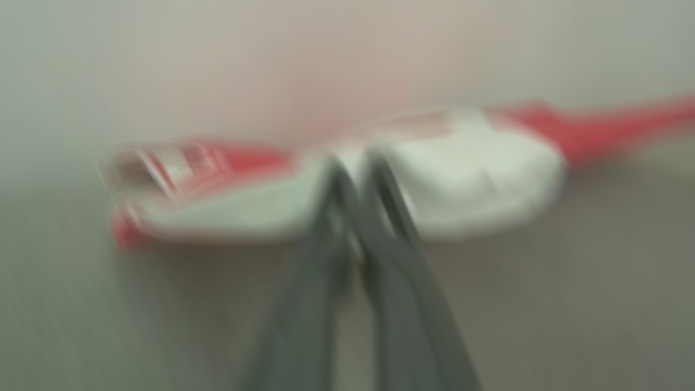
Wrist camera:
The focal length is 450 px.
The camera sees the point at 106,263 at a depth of 21.5 cm.
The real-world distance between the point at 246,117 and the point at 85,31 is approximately 15.5 cm.
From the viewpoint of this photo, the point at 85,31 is 34.1 cm away.
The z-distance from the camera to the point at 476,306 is 23.2 cm.
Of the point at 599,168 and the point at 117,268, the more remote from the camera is the point at 599,168.
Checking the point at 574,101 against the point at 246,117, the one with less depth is the point at 246,117.
